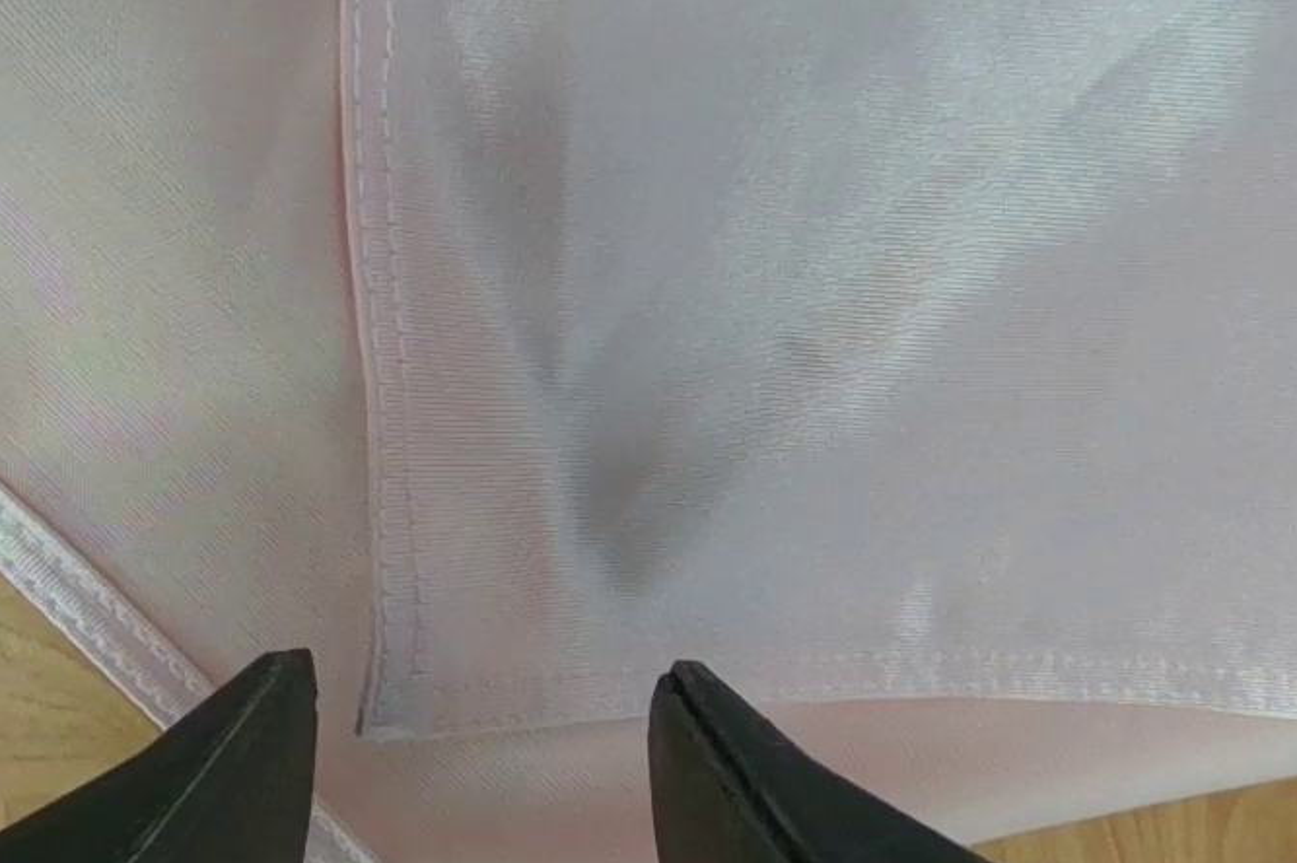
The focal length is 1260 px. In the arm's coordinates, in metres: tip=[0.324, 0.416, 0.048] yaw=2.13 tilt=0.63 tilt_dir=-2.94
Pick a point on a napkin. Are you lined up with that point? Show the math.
Napkin: at (1004, 278)
Spot straight below the gripper: (434, 614)
Gap right in the image: about 0.080 m
Gap up in the image: about 0.043 m
Image right, in the arm's axes = (cos(yaw), sin(yaw)) = (cos(2.13), sin(2.13)) = (-0.531, 0.848)
Image up, in the arm's axes = (-sin(yaw), cos(yaw)) = (-0.848, -0.531)
Move = gap right * image right + gap up * image up = 0.080 * (-0.531, 0.848) + 0.043 * (-0.848, -0.531) = (-0.079, 0.045) m
New position = tip + move = (0.324, 0.416) + (-0.079, 0.045) = (0.245, 0.461) m
Length of the move = sqrt((-0.079)^2 + 0.045^2) = 0.091 m
Lined up (within 0.02 m)? 0.091 >= 0.02, so no
